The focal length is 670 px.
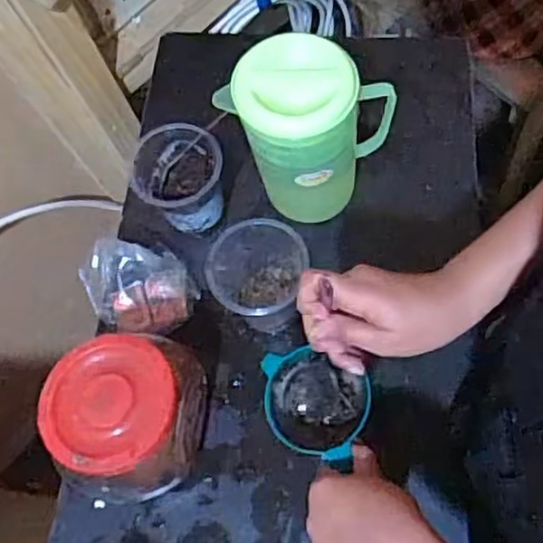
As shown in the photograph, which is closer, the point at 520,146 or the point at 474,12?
the point at 474,12

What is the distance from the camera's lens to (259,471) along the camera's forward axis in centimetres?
66.0

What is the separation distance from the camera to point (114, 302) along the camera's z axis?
0.71m

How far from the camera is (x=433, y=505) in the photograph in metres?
0.60

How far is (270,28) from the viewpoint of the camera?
1.39m

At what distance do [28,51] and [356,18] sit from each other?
849 millimetres

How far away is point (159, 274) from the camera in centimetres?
70.2

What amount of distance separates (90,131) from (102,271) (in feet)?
0.95

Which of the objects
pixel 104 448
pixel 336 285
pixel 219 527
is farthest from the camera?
pixel 219 527

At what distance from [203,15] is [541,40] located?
0.56m

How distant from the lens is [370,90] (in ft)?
1.95

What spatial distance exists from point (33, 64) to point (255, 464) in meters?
0.52

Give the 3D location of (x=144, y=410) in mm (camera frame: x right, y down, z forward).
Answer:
(-97, 106, 558)

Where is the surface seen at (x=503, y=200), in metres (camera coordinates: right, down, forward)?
(0.422, -0.128, 1.171)

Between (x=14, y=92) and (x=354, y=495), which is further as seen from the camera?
(x=14, y=92)

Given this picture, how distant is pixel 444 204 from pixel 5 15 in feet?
1.72

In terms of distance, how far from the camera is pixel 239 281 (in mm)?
695

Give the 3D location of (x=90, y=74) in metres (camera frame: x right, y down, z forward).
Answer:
(-0.230, -0.254, 0.859)

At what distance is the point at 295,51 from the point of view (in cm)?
57.3

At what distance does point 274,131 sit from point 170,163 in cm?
14.3

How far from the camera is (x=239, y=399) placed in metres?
0.69

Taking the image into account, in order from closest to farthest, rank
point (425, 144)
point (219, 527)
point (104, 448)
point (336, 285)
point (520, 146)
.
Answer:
1. point (336, 285)
2. point (104, 448)
3. point (219, 527)
4. point (425, 144)
5. point (520, 146)

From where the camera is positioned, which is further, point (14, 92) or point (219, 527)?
point (14, 92)
